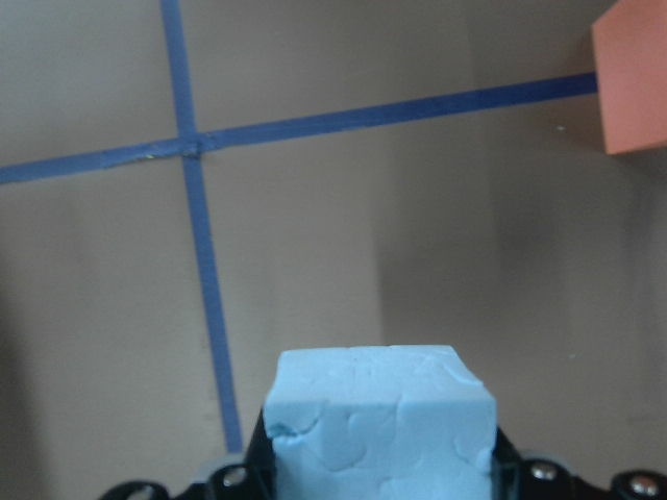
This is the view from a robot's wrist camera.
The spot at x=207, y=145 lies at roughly 26 centimeters from the camera.
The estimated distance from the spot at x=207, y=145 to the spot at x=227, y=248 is 6 centimeters.
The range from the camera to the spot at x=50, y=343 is 28 centimeters.
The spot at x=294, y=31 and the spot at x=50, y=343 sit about 22 centimeters from each other.
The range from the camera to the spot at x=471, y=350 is 25 centimeters.
